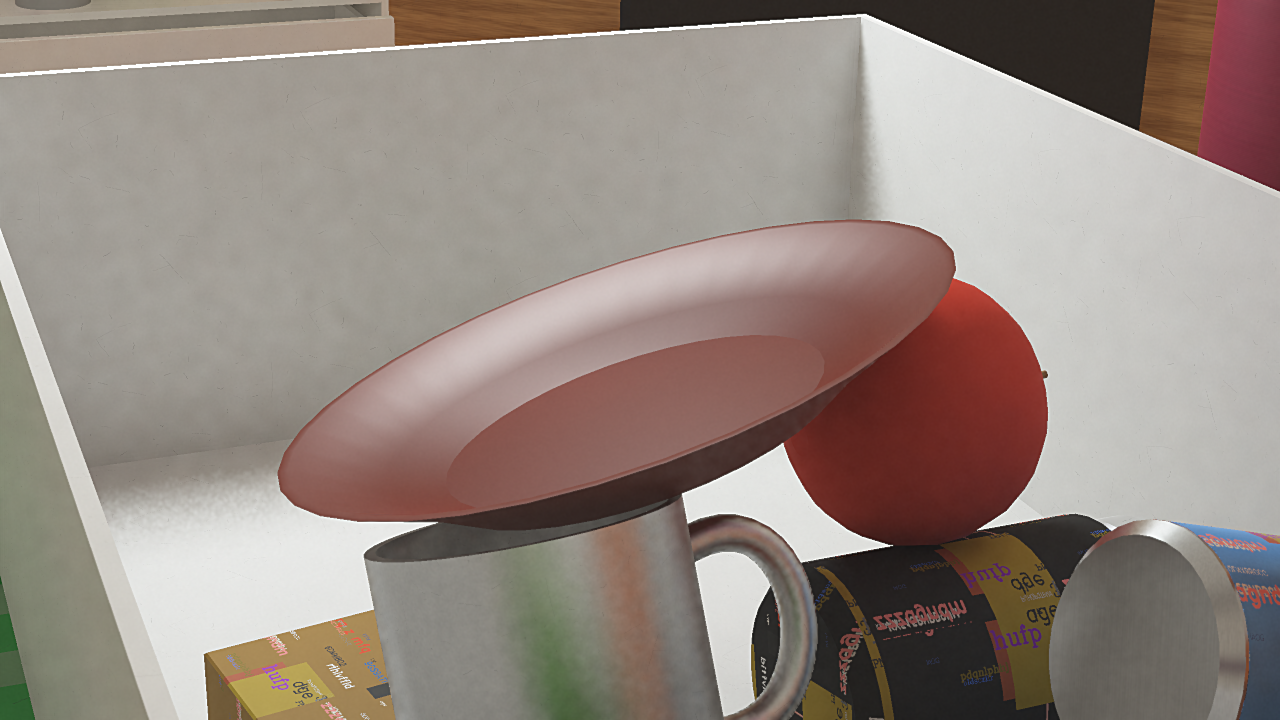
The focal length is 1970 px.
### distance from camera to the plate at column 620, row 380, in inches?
22.8

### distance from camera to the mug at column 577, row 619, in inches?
18.0

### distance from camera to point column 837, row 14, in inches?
96.4

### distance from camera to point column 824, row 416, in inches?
22.4

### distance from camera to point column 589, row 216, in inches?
34.2

